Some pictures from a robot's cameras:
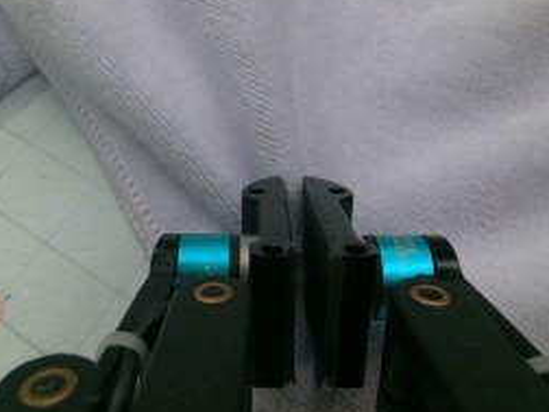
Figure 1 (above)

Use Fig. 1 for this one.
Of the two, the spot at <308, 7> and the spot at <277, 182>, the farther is the spot at <308, 7>.
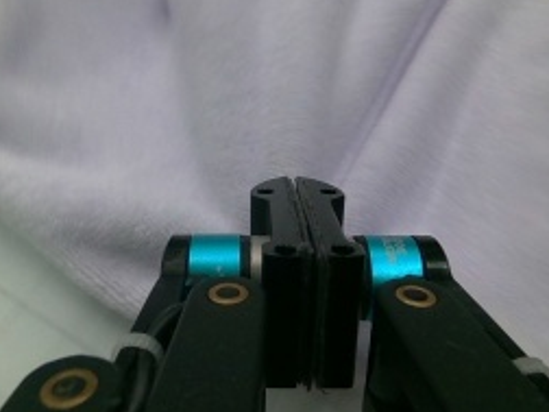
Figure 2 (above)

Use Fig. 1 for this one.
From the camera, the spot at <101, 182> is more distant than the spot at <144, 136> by 22 mm.
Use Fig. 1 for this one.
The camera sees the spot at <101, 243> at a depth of 115 mm.
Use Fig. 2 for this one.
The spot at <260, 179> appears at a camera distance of 132 mm.
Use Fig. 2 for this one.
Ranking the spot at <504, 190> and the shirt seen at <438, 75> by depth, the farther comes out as the shirt seen at <438, 75>.
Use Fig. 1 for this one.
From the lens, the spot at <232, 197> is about 99 mm away.
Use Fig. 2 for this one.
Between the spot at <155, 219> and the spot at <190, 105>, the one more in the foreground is the spot at <155, 219>.
